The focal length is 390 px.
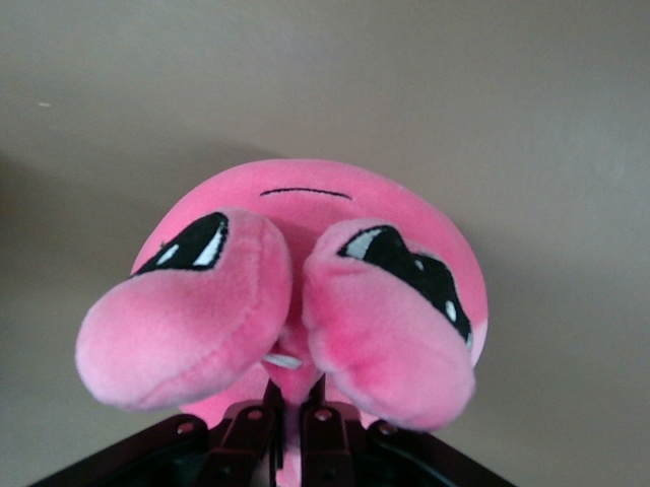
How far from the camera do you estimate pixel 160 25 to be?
0.246 metres

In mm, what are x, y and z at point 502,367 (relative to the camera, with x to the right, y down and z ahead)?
(141, 99, 316)

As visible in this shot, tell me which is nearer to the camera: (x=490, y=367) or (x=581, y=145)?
(x=581, y=145)

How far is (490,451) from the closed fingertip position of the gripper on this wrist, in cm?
26.4

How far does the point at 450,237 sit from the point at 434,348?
0.444ft

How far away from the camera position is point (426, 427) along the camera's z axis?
0.101 m

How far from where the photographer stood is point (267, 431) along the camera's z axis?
111mm

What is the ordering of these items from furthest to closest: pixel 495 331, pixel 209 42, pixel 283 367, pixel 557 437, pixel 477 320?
pixel 557 437
pixel 495 331
pixel 209 42
pixel 477 320
pixel 283 367

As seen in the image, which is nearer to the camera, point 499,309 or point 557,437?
point 499,309

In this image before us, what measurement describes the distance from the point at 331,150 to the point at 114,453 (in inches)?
8.39

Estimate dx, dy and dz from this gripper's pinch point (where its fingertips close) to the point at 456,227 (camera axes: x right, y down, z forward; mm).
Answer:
(102, -72, 115)

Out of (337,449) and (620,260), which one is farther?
(620,260)

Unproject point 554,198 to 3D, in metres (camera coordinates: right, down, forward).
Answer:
(0.160, -0.033, 0.275)

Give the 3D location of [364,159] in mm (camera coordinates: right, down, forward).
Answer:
(25, -58, 269)

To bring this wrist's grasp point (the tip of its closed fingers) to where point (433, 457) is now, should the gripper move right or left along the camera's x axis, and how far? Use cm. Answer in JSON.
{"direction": "right", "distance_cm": 3.7}

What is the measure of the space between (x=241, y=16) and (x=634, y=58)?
0.250m

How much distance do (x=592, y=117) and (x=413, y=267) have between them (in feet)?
0.735

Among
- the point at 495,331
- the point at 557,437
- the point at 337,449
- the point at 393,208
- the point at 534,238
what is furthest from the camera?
the point at 557,437

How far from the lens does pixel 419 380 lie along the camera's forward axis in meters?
0.100

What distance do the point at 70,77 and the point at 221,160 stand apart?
0.362ft

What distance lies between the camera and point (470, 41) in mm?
247

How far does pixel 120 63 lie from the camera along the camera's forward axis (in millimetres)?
253

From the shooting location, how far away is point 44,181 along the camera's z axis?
10.91 inches

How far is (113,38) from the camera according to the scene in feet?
0.815

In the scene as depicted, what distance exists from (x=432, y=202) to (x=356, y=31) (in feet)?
0.401

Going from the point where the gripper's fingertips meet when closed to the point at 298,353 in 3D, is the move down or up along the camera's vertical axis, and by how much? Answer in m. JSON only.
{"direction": "up", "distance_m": 0.024}

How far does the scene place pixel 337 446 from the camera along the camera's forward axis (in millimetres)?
101
